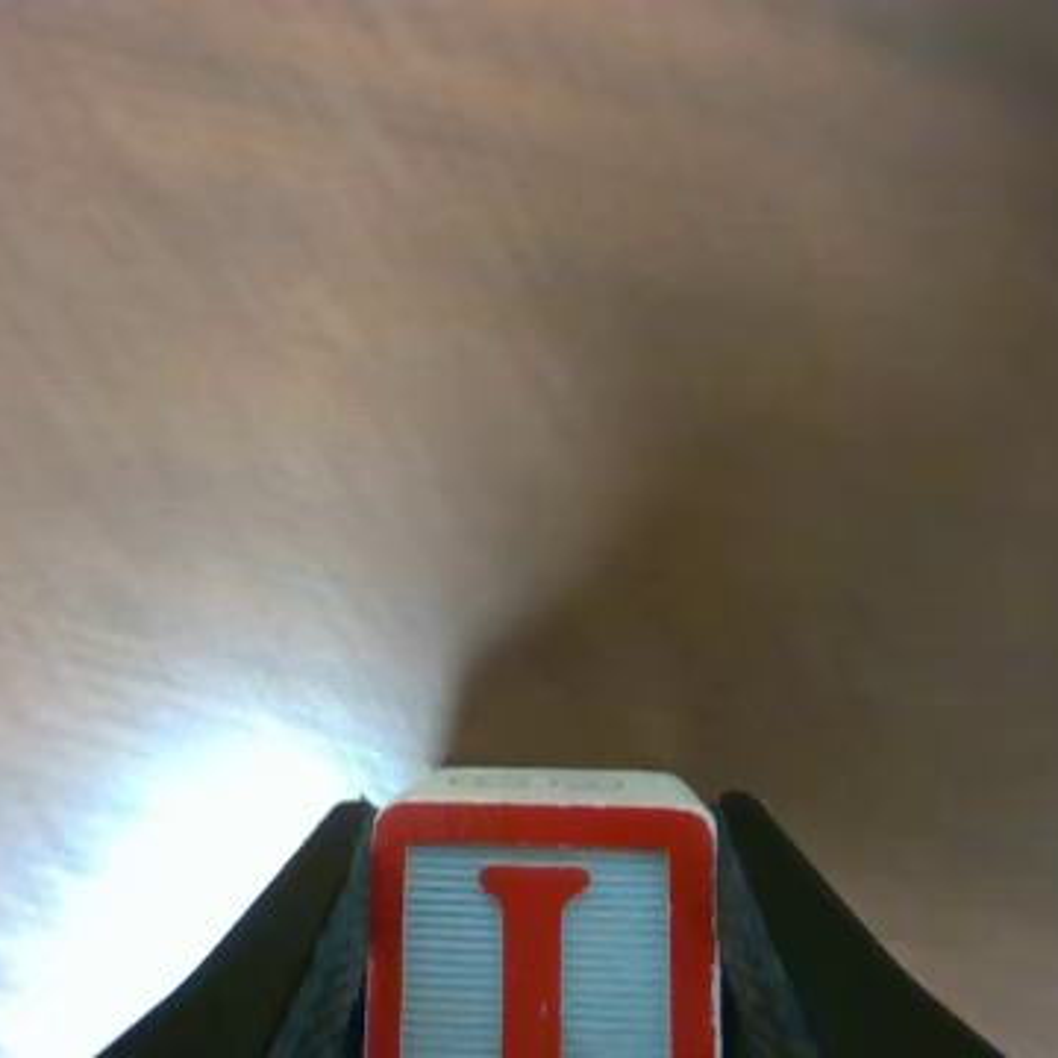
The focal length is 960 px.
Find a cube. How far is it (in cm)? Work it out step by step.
Location: (545, 868)
Edge pixels: (371, 912), (712, 912)
Size in the image = 712 - 371 = 341 px
True size ≈ 2.8 cm
Distance from the camera = focal length · true size / size in the image = 960 · 2.8 / 341 = 7.9 cm
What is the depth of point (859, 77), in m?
0.110
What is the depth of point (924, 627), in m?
0.110
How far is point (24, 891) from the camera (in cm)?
11.9
